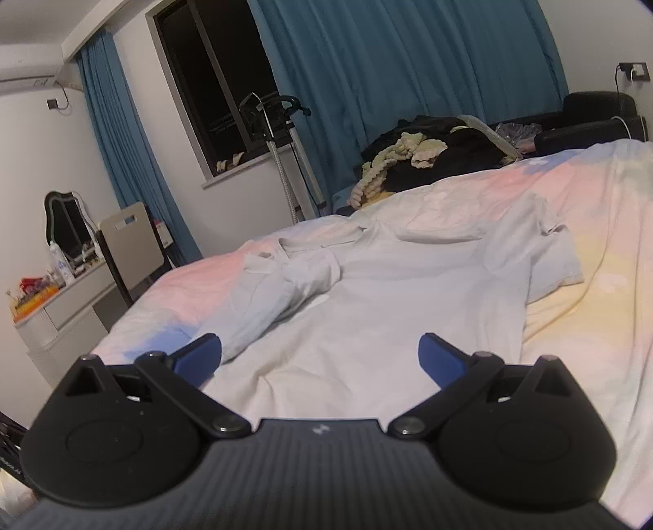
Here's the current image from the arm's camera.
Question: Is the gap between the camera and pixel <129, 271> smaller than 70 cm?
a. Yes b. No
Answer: b. No

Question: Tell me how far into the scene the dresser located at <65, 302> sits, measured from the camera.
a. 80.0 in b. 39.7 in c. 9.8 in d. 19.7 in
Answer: b. 39.7 in

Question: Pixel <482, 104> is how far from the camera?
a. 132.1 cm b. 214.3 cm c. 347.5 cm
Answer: a. 132.1 cm

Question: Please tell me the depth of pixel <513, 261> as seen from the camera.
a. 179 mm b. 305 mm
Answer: b. 305 mm

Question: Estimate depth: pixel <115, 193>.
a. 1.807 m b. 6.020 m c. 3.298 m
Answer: a. 1.807 m

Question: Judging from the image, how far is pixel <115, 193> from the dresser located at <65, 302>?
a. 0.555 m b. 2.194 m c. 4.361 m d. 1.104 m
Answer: d. 1.104 m

